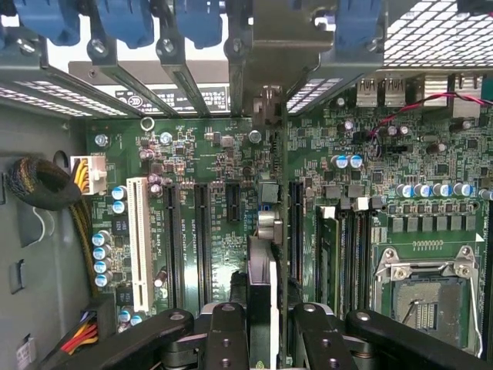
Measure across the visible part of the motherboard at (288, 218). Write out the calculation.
Actual size ≈ 27.3 cm
Opposite edges: (92, 206), (487, 231)
Size in the image = √((487 − 92)² + (231 − 206)²) = 396 px
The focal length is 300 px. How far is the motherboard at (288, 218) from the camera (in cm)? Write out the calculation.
Depth = focal length × actual size / size in the image = 300 × 27.3 / 396 = 20.7 cm
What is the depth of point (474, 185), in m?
0.209
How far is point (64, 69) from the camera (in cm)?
9.7
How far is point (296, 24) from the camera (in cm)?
8.4
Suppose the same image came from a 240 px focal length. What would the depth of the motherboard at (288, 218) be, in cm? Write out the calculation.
Depth = focal length × actual size / size in the image = 240 × 27.3 / 396 = 16.5 cm
